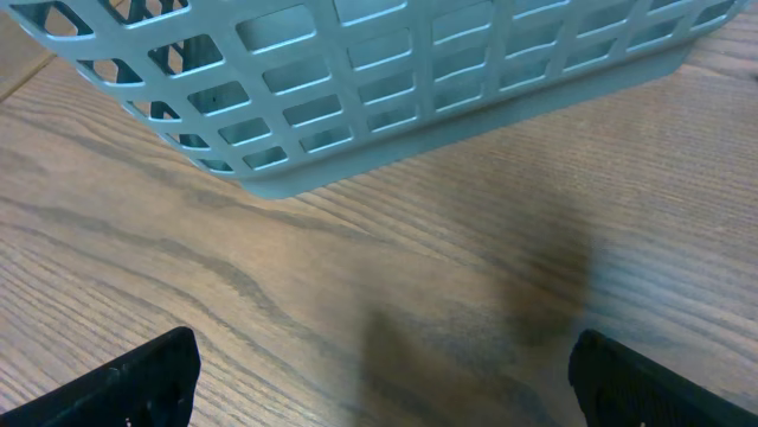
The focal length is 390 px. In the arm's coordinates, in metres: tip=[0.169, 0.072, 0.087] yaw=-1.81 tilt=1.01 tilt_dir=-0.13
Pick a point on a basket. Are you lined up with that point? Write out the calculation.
Basket: pixel (299, 90)
Where the gripper would land if it went straight down: (413, 396)
Error right in the image: about -0.036 m
Error up in the image: about 0.107 m
Image right, in the arm's axes = (cos(yaw), sin(yaw)) = (cos(-1.81), sin(-1.81)) = (-0.237, -0.972)
Image up, in the arm's axes = (-sin(yaw), cos(yaw)) = (0.972, -0.237)
Move = error right * image right + error up * image up = -0.036 * (-0.237, -0.972) + 0.107 * (0.972, -0.237) = (0.113, 0.010) m
Goal = tip + move = (0.169, 0.072) + (0.113, 0.010) = (0.282, 0.082) m
Length of the move = sqrt(0.113^2 + 0.010^2) = 0.113 m
Lined up (within 0.02 m)? 0.113 >= 0.02, so no
